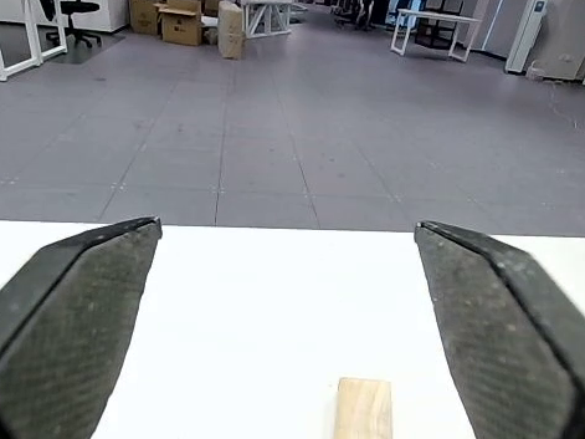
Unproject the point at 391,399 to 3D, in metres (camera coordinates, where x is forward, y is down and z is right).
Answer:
(0.255, 0.122, 0.067)

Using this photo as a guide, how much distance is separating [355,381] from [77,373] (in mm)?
232

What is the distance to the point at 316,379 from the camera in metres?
0.286

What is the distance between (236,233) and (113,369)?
13.86 inches

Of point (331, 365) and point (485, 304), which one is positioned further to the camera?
point (331, 365)

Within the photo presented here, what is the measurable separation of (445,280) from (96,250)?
0.235 feet

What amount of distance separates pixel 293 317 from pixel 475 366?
273 millimetres

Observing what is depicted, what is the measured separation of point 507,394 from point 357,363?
256mm

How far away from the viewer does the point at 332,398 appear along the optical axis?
0.275m

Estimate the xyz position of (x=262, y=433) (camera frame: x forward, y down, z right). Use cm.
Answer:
(24.9, 13.9, -1.9)

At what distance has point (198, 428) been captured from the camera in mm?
246

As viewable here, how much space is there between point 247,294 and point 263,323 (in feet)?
0.125

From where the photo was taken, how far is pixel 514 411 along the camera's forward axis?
0.059 m

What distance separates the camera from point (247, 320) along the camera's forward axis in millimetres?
326

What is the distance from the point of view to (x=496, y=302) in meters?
0.065

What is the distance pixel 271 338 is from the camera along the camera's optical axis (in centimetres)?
31.2

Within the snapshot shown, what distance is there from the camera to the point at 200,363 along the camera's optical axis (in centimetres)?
28.5

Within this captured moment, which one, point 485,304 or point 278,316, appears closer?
point 485,304

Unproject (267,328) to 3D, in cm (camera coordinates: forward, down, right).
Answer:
(32.1, 9.3, -2.1)

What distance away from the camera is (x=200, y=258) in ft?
1.264
